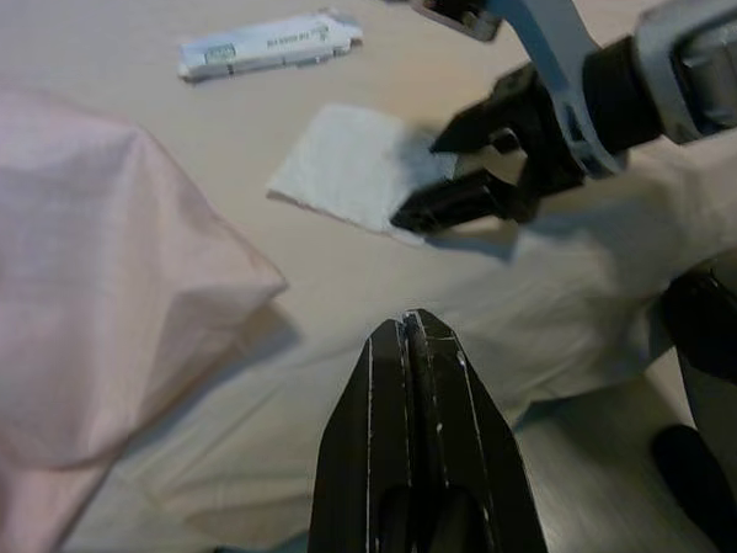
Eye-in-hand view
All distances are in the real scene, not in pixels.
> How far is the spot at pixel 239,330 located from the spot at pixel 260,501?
12.0 centimeters.
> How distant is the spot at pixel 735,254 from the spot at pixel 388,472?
37.9 centimeters.
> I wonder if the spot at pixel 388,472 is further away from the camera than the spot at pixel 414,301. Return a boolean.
False
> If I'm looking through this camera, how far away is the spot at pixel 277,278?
19.6 centimeters.
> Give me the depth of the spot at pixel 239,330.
19.7 centimeters.
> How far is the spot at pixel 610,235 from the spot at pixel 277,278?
20.1 centimeters.
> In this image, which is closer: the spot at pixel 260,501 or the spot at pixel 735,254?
The spot at pixel 260,501.
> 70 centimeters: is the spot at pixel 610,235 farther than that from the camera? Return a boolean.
False
